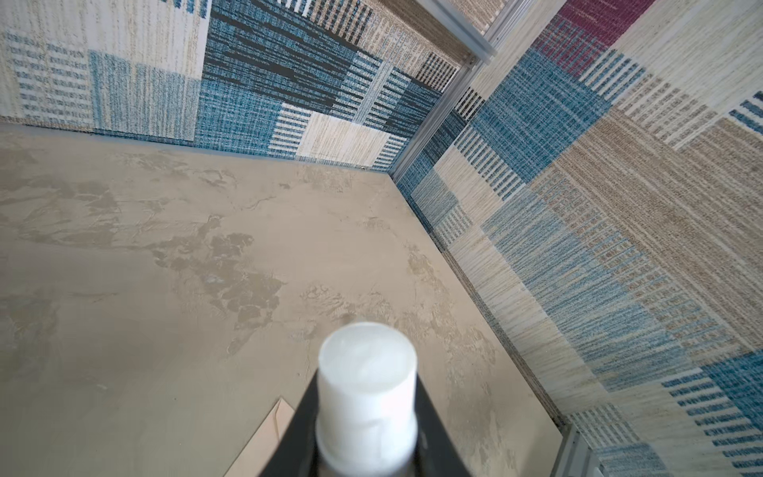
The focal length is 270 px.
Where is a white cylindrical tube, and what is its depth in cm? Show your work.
Pixel: (366, 429)
Opposite edges: (318, 399), (413, 399)
Size in pixels = 413 - 318 = 95 px
Actual size ≈ 2.1 cm
Depth = focal length * actual size / size in pixels = 270 * 2.1 / 95 = 6.0 cm
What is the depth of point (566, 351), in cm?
57.3
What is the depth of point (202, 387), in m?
0.284
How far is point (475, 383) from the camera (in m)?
0.496
